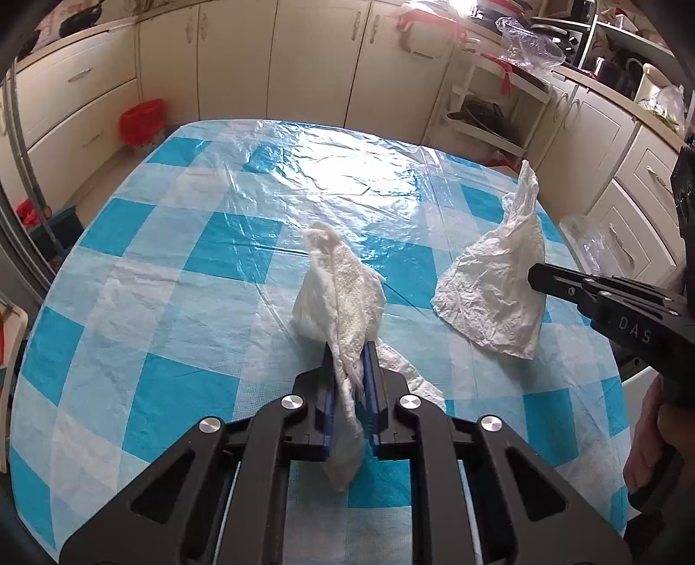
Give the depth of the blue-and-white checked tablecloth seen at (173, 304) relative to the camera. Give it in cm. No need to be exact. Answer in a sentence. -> Looking through the camera, the blue-and-white checked tablecloth seen at (173, 304) is about 13 cm away.
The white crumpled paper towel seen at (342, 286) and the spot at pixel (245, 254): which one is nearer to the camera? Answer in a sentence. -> Looking at the white crumpled paper towel seen at (342, 286) and the spot at pixel (245, 254), the camera sits closer to the white crumpled paper towel seen at (342, 286).
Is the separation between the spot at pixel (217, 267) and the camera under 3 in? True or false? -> false
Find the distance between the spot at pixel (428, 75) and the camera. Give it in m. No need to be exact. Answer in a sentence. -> Seen from the camera, the spot at pixel (428, 75) lies at a depth of 0.83 m.
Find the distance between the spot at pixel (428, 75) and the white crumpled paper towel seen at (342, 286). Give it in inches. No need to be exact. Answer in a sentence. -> From the spot at pixel (428, 75) to the white crumpled paper towel seen at (342, 286) it is 46 in.
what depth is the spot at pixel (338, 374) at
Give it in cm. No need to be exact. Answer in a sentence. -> The spot at pixel (338, 374) lies at roughly 9 cm from the camera.
